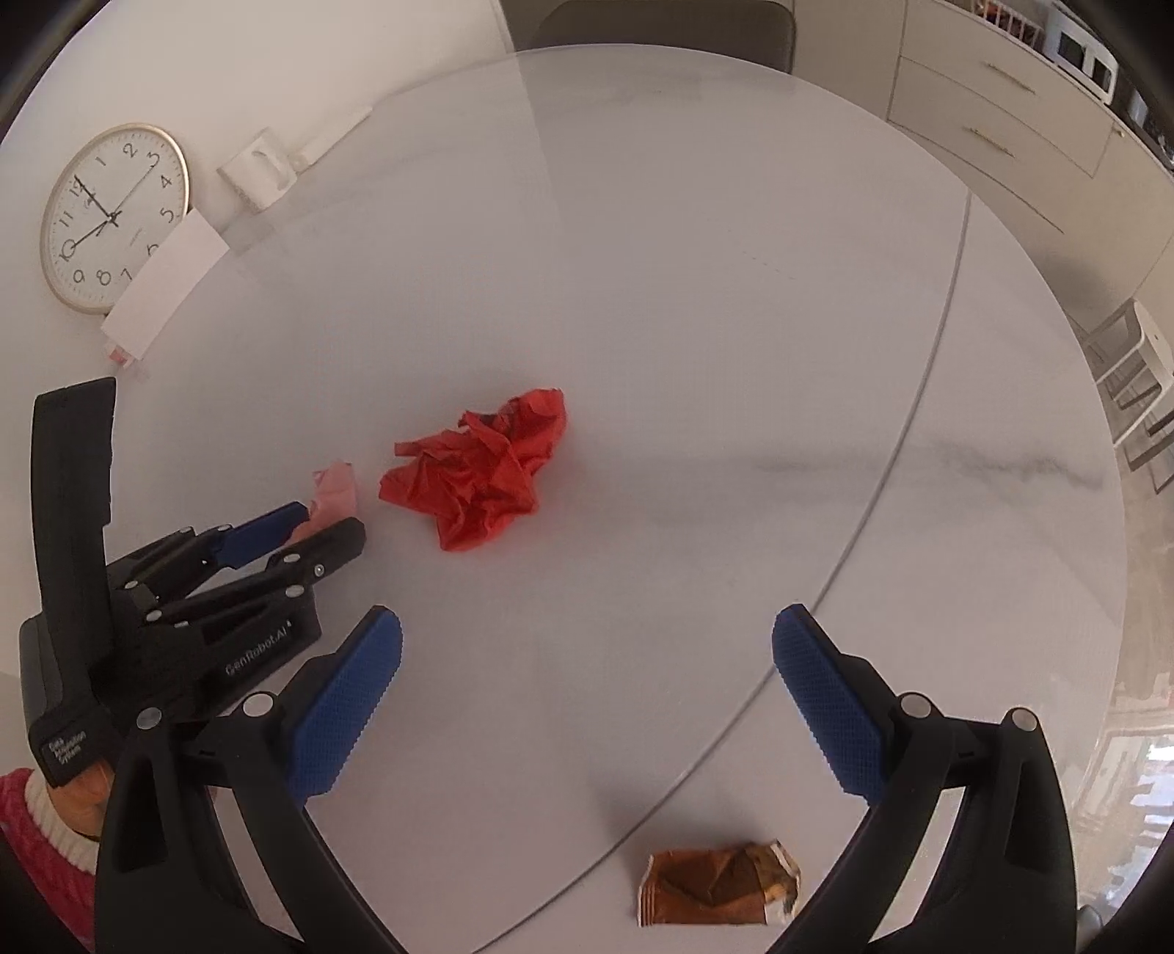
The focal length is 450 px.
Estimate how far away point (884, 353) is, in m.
0.189
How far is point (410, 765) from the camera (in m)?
0.158
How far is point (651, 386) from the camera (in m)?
0.202
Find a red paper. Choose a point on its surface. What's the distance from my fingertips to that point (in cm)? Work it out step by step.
Where the fingertips would meet: at (588, 609), depth ~ 12.9 cm
Red paper: at (470, 478), depth ~ 16.7 cm
Forward = object depth - fingertip depth = 16.7 - 12.9 = 3.8 cm
Right of the fingertips ~ -4.4 cm
Down from the fingertips ~ -3.9 cm
Total distance = sqrt(forward**2 + right**2 + down**2) = sqrt(3.8**2 + (-4.4)**2 + (-3.9)**2) = 7.0 cm
